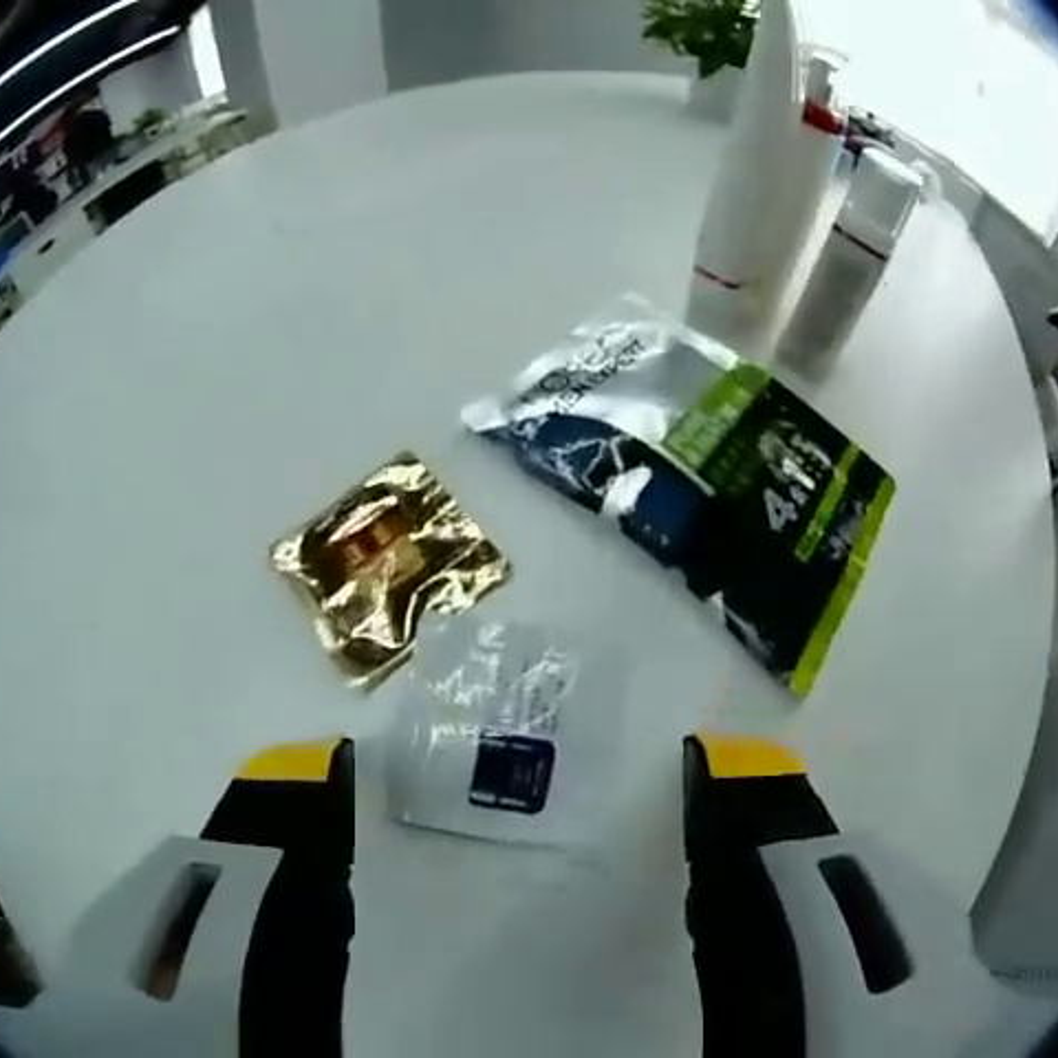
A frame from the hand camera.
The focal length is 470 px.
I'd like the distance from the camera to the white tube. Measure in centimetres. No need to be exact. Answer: About 12 cm from the camera.
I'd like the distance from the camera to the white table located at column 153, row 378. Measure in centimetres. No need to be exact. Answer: About 20 cm from the camera.
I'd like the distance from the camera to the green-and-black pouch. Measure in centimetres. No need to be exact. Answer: About 16 cm from the camera.
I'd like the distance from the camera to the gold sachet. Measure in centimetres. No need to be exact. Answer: About 15 cm from the camera.
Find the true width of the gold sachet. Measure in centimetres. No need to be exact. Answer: Looks like 6 cm.
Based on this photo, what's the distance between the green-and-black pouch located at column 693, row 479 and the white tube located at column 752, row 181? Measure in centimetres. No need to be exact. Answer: Just about 13 cm.
